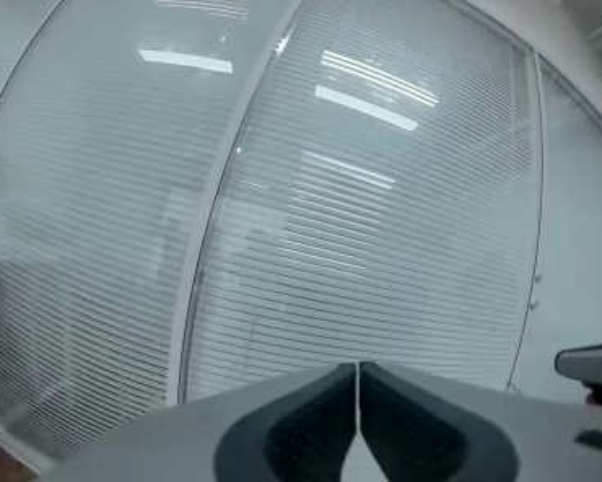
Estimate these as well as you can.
From the viewpoint of this photo, the point at <466, 365> is 61.9 centimeters away.
Taking depth into account, the point at <448, 153> and the point at <384, 357> are 62.2 centimeters apart.
Of the point at <479, 324> and the point at <147, 339>, nearest the camera position is the point at <147, 339>.
In this image, the depth of the point at <384, 357> is roughly 59.6 centimeters.
